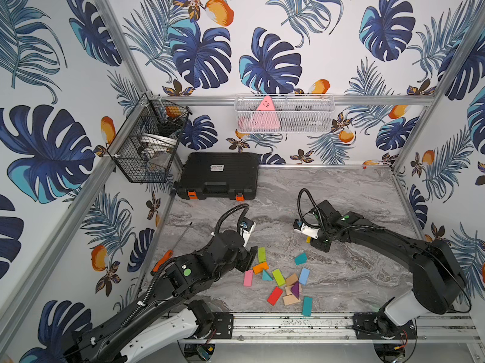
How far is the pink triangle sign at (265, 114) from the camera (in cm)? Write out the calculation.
Real size ~ 11.9 cm
Edge pixels: (265, 98), (265, 129)
Size in the image = 129 - 98 = 31 px
Focal length ~ 230 px
Depth = focal length * real size / size in the image = 230 * 11.9 / 31 = 88.3 cm
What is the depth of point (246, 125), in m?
0.926
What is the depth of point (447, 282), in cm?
46.3
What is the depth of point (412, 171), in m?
1.136
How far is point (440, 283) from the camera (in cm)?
44.8
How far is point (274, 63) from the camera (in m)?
0.853
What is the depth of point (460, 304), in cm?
83.2
